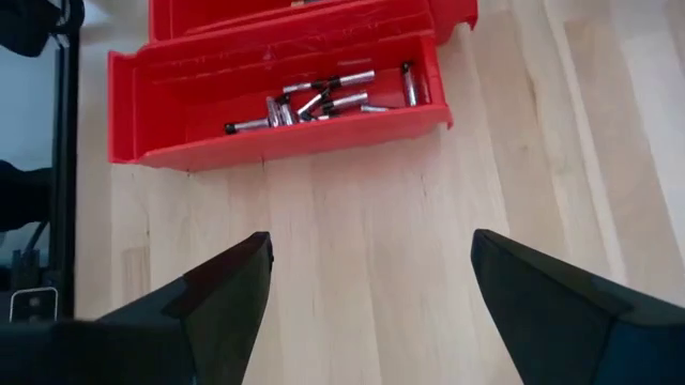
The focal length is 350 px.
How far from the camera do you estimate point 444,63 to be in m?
0.373

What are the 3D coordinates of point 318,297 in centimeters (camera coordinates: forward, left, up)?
(34.8, 2.3, -10.6)

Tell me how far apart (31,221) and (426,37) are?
1.547 ft

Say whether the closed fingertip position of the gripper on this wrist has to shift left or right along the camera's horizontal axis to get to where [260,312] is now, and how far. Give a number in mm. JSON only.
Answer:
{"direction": "left", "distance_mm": 33}

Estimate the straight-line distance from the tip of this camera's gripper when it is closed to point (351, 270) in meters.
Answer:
0.246

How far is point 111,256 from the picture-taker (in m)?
0.386

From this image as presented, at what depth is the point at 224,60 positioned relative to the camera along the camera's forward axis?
0.330 meters

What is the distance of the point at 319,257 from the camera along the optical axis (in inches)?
13.96

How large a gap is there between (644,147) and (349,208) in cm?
29.1

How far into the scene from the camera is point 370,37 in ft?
1.072

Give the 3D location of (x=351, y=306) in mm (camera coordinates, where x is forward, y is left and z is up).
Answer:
(342, -10, -113)

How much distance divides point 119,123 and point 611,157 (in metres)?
0.458

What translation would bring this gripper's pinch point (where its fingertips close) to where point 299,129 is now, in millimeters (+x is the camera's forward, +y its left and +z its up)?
(174, 44, 68)

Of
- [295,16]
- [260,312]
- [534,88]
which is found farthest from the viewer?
[534,88]

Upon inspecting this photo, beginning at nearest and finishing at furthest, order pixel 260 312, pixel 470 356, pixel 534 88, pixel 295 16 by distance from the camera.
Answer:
pixel 260 312, pixel 295 16, pixel 470 356, pixel 534 88

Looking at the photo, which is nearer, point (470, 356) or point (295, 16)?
point (295, 16)

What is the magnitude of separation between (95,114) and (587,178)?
551 mm

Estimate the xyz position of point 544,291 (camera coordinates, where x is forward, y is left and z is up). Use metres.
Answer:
(0.074, -0.044, -0.021)

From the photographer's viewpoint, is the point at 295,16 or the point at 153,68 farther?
the point at 153,68

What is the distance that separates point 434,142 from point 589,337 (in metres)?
0.310

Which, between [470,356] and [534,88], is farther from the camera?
[534,88]

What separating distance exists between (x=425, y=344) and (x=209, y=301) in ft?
1.011

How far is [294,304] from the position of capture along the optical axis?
0.350 meters

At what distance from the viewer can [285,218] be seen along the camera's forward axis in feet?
1.201

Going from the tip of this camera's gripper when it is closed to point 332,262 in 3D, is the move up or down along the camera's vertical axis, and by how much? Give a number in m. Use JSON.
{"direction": "down", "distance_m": 0.053}

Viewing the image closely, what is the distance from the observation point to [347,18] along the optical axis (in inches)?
11.82

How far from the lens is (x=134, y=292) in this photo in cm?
37.4
